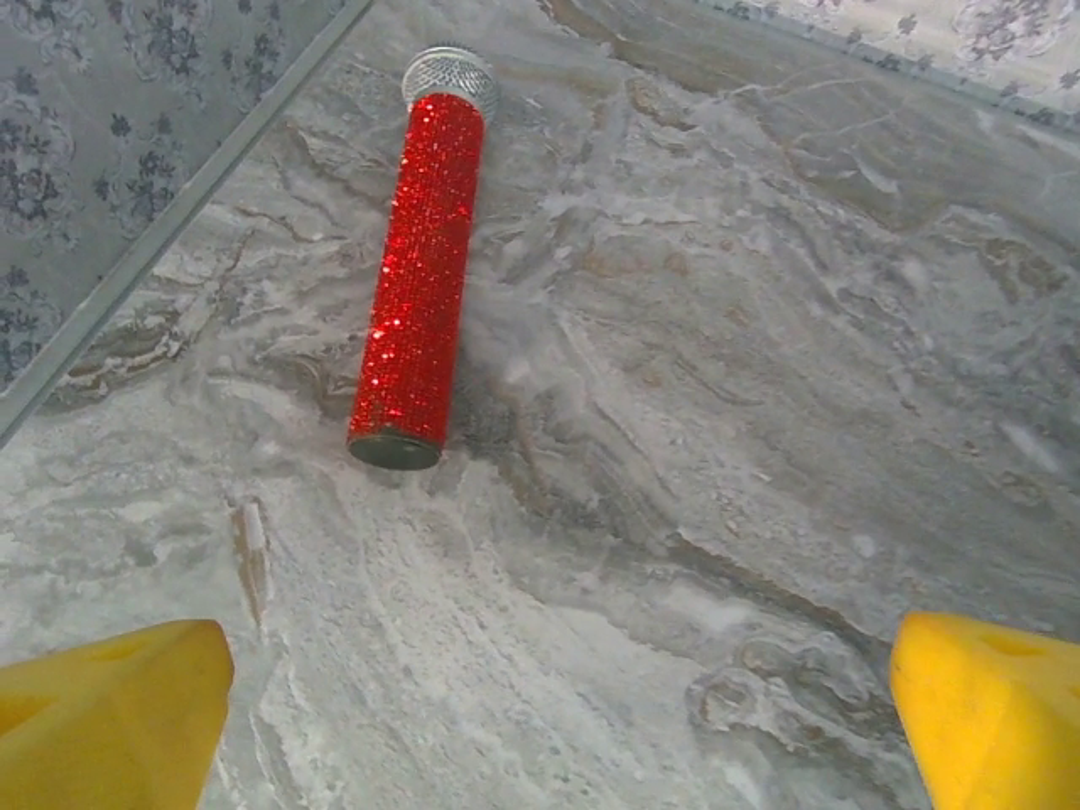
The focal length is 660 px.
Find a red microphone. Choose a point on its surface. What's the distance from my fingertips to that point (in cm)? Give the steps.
Where the fingertips would meet: at (557, 655), depth ~ 9.3 cm
Red microphone: at (417, 253), depth ~ 29.3 cm
Ahead = object depth - fingertip depth = 29.3 - 9.3 = 20.0 cm
Right of the fingertips ~ -5.9 cm
Down from the fingertips ~ -10.2 cm
Distance = sqrt(ahead**2 + right**2 + down**2) = sqrt(20.0**2 + (-5.9)**2 + (-10.2)**2) = 23.2 cm
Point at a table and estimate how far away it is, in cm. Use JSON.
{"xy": [760, 338], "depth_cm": 34.0}
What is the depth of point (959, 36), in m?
0.449
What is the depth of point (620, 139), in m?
0.391
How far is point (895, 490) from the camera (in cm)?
31.1
